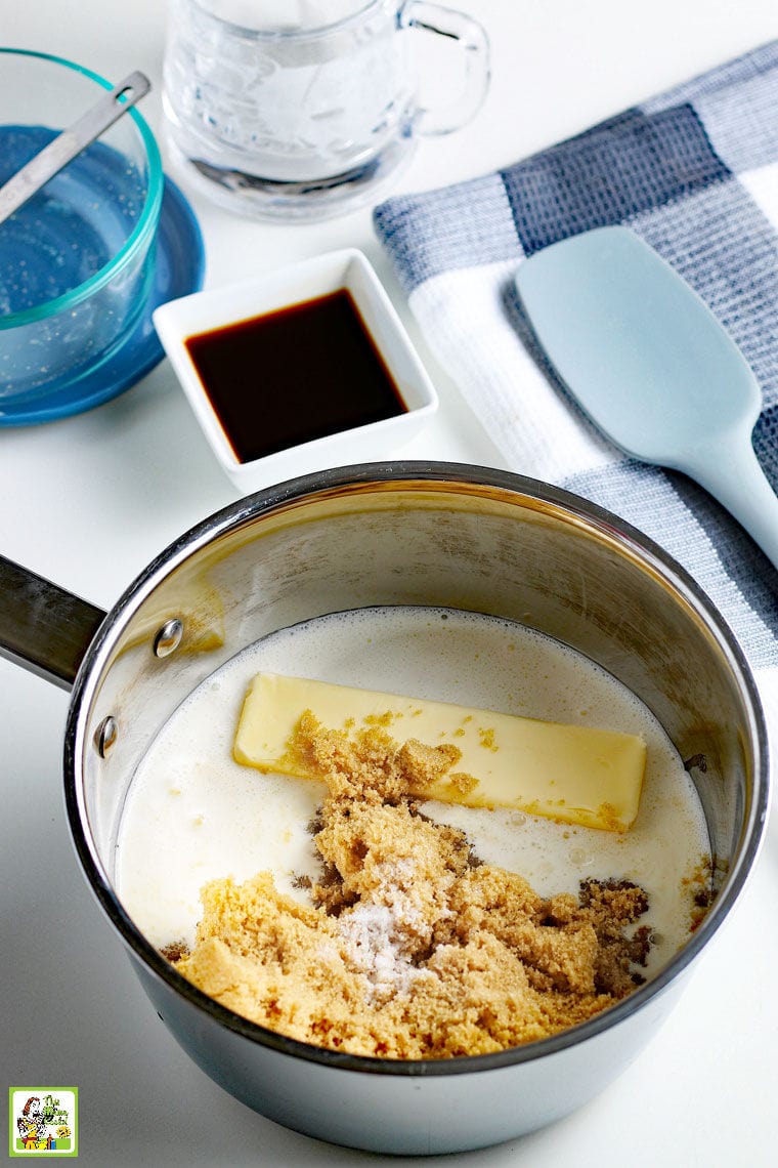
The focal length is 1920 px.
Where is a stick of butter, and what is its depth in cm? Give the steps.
Position in the image: (478, 736)
Edges: (244, 704), (639, 785)
Span in the image = √((639 − 244)² + (785 − 704)²) = 403 px
Real span ≈ 12.2 cm
Depth = focal length × real span / span in the image = 1920 × 12.2 / 403 = 58.1 cm
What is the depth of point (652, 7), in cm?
74.8
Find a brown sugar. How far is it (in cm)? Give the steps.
Position in the image: (409, 925)
Edges: (203, 890), (644, 964)
Span in the image = √((644 − 203)² + (964 − 890)²) = 447 px
Real span ≈ 12.6 cm
Depth = focal length × real span / span in the image = 1920 × 12.6 / 447 = 54.1 cm
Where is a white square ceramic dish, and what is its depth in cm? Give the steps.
Position in the image: (266, 384)
Edges: (161, 340), (436, 397)
Span in the image = √((436 − 161)² + (397 − 340)²) = 281 px
Real span ≈ 9.4 cm
Depth = focal length × real span / span in the image = 1920 × 9.4 / 281 = 64.2 cm
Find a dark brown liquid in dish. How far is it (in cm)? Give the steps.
Position in the image: (294, 375)
Edges: (203, 384), (385, 366)
Span in the image = √((385 − 203)² + (384 − 366)²) = 183 px
Real span ≈ 6.2 cm
Depth = focal length × real span / span in the image = 1920 × 6.2 / 183 = 65.0 cm
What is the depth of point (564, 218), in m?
0.688
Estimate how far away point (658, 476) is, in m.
0.644
